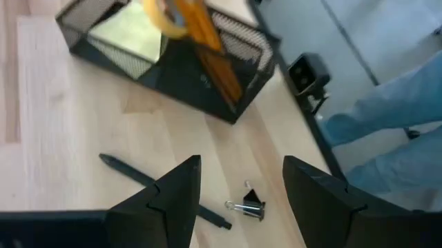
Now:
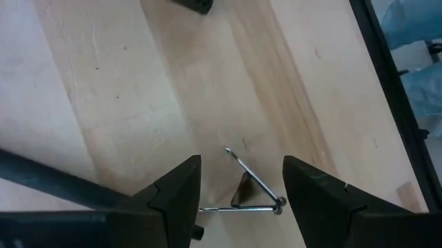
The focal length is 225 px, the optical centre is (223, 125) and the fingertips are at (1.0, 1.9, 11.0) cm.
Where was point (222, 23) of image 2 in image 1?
[241, 128]
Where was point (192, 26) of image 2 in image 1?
[227, 129]
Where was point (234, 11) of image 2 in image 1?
[246, 123]
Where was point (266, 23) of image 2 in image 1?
[261, 129]
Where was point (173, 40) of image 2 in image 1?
[218, 135]
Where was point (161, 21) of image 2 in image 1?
[213, 126]
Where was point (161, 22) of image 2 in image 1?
[213, 127]
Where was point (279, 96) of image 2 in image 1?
[268, 164]
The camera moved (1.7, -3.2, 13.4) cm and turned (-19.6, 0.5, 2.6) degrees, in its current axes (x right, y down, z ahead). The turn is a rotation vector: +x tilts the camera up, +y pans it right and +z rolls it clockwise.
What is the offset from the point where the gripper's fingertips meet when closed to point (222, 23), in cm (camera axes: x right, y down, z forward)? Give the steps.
Match in image 1: (241, 128)
Lens distortion: small, but the parallax is too slight for a reliable depth
Depth by eye ≈ 12.5 cm
Right of the camera = (x − centre x) × depth / focal length = (222 − 223) × 12.5 / 225 = -0.1 cm
Down from the camera = (y − centre y) × depth / focal length = (23 − 125) × 12.5 / 225 = -5.7 cm
From the fingertips = (right, down, depth) − fingertips = (-0.1, -5.7, 12.5) − (1.0, 1.9, 11.0) = (-1.1, -7.6, 1.5) cm
Between the fingers? no
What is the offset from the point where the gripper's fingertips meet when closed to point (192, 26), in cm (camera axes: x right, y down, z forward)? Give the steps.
Match in image 1: (227, 129)
Lens distortion: small
Corrected for the turn = (227, 129) rotated by (19.6, -0.5, -2.6) degrees = (224, 49)
Shift in x = 224 − 192 = 32 px
Pixels from centre = 224 − 223 = 1 px
Depth = (focal length × move right − pixels from centre × move ahead) / shift = (225 × 1.7 − 1 × 13.4) / 32 = (382.5 − 13.4) / 32 = 369.1 / 32 = 11.5 cm
Right of the camera = (x − centre x) × depth / focal length = (192 − 223) × 11.5 / 225 = -1.6 cm
Down from the camera = (y − centre y) × depth / focal length = (26 − 125) × 11.5 / 225 = -5.1 cm
From the fingertips = (right, down, depth) − fingertips = (-1.6, -5.1, 11.5) − (1.0, 1.9, 11.0) = (-2.6, -7.0, 0.5) cm
Between the fingers? no
